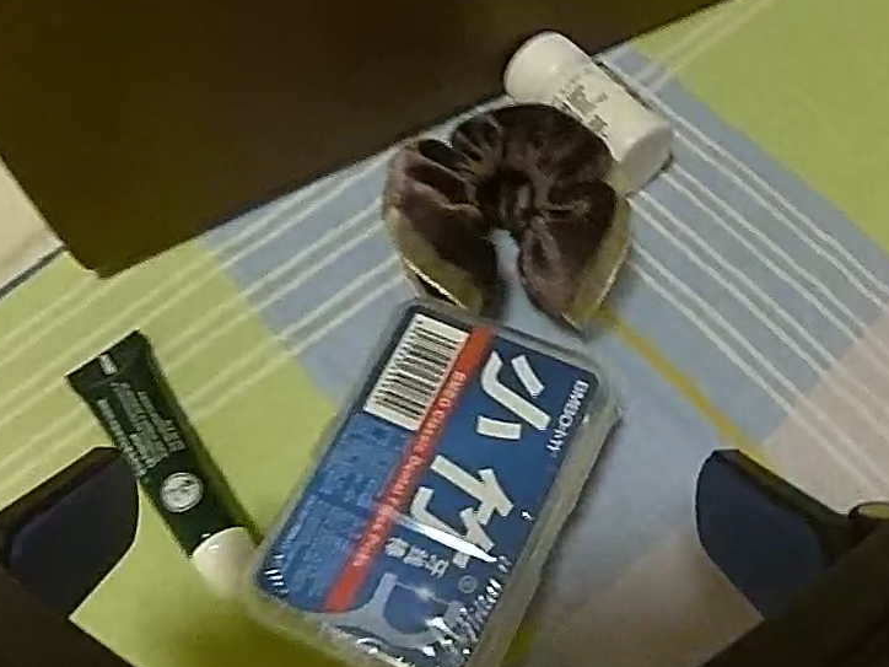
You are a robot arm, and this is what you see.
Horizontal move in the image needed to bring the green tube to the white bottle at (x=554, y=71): right.
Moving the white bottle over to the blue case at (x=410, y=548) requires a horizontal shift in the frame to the left.
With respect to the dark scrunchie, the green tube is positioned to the left in the frame.
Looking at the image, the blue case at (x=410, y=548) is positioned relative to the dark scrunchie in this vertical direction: down.
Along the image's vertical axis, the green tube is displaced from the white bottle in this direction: down.
